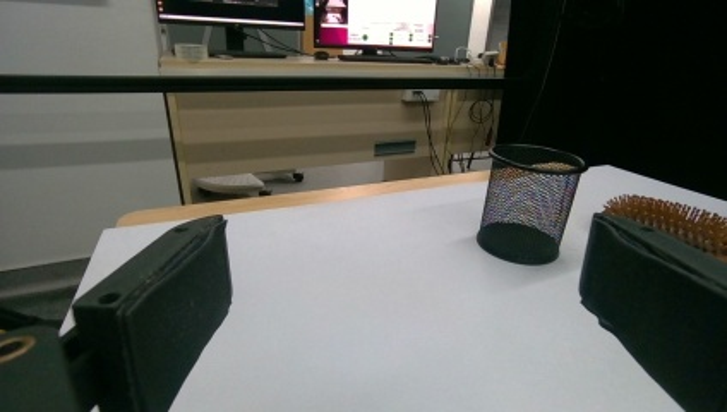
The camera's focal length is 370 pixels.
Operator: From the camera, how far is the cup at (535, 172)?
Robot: Along the camera's viewing axis, the cup at (535, 172) is 32.4 centimeters out.
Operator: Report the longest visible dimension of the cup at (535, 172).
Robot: Along its longest axis, the cup at (535, 172) measures 12.6 centimeters.
